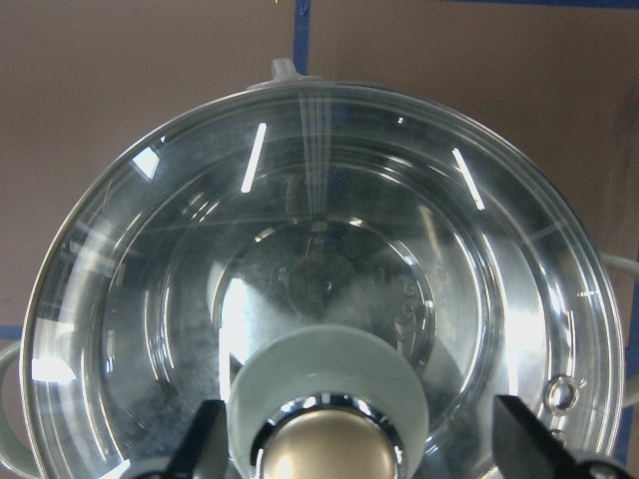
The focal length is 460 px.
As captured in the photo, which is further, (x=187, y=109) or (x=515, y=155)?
(x=187, y=109)

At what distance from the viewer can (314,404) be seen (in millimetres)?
136

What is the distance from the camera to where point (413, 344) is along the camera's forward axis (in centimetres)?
27.2

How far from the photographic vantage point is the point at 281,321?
0.896 feet

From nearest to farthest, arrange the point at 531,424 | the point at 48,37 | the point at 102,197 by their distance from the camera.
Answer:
the point at 531,424, the point at 102,197, the point at 48,37

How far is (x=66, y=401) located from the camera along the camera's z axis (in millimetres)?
193

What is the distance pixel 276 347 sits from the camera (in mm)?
160

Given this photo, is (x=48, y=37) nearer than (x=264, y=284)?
No

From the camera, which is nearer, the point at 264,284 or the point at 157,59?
the point at 264,284

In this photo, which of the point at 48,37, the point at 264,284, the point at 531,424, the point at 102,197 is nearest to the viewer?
the point at 531,424

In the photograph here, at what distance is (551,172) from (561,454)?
23.9 cm

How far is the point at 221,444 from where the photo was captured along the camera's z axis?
0.137 meters

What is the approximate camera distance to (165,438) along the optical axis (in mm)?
237

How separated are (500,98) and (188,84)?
206 millimetres

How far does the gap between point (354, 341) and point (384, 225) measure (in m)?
0.114

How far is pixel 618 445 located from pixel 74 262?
14.63 inches

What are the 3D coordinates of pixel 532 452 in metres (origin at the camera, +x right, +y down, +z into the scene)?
(0.053, 0.055, 0.117)

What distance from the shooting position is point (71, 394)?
0.194 m

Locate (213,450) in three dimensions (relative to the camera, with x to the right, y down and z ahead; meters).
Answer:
(-0.031, 0.059, 0.127)

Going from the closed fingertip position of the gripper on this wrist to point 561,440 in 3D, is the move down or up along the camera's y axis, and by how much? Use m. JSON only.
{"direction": "down", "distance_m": 0.026}

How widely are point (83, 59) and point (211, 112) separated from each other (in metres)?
0.176

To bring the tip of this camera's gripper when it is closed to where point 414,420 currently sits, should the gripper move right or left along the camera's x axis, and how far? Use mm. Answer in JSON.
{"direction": "right", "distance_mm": 19}

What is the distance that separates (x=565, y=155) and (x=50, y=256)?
30.3 cm

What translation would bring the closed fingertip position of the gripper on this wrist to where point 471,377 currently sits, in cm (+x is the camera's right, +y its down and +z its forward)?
(6.8, 1.6, 8.8)

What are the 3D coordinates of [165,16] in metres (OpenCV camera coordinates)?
(-0.104, -0.143, 0.299)

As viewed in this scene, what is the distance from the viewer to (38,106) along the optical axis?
1.003 feet

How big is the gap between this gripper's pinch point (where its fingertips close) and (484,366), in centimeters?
10.9
